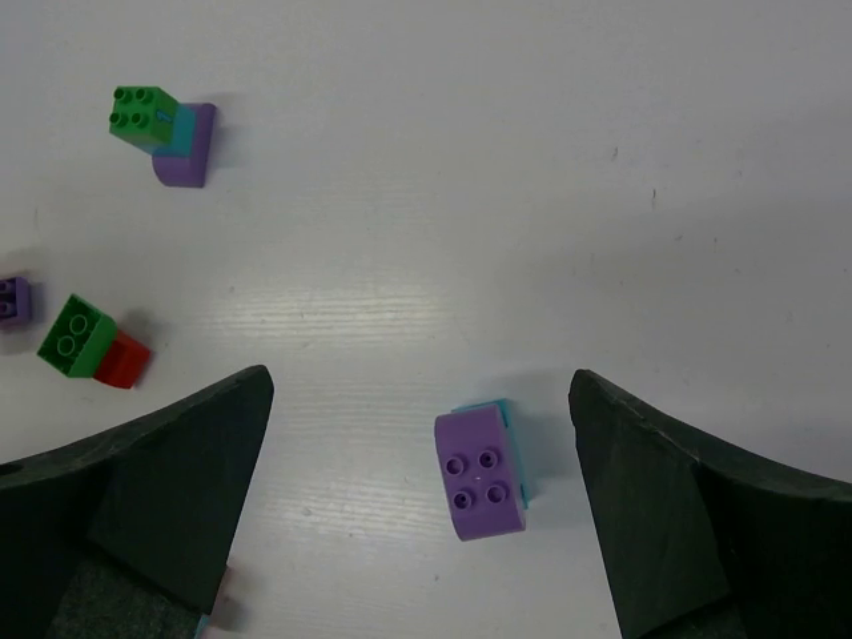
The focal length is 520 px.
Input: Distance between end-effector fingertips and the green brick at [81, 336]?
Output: about 11.8in
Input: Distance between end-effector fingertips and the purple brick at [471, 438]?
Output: about 4.3in
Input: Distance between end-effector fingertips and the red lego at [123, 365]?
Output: about 11.7in
